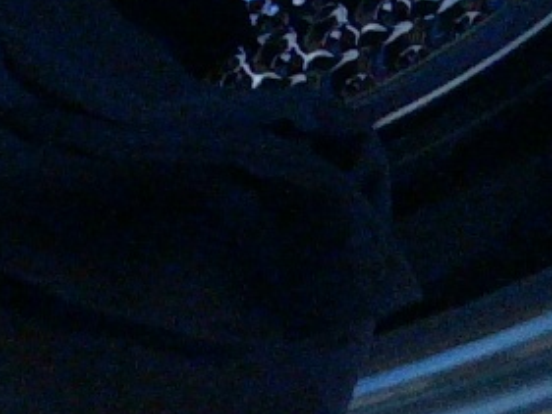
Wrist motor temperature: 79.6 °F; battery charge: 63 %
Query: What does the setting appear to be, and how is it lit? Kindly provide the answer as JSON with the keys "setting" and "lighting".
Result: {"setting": "the opening of what appears to be a washing machine or dryer drum", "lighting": "dim"}
Query: How far is the surface at (162, 152) from me, looking through this camera? Reply in plain English.
Result: The surface at (162, 152) is at a depth of 9.9 inches.
Query: What's the depth of the cloth at (122, 322) in this frame? Reply in plain English.
Result: By my estimate, the cloth at (122, 322) is 8.9 inches from the camera.
Query: What's the distance to the surface at (268, 283) from the camera position? Reply in plain English.
Result: From the lens, the surface at (268, 283) is about 9.4 inches away.
Query: I'd like the distance from the camera to the surface at (364, 205). Reply in plain English.
Result: From where the picture was taken, the surface at (364, 205) is about 9.6 inches away.
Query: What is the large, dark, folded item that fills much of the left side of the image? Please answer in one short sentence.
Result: It is a piece of dark fabric, possibly a garment.
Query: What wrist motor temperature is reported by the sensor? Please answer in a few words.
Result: 79.6 °F
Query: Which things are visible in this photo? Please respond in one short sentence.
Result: A dark piece of fabric, a patterned shiny metal surface and a curved rim are visible.
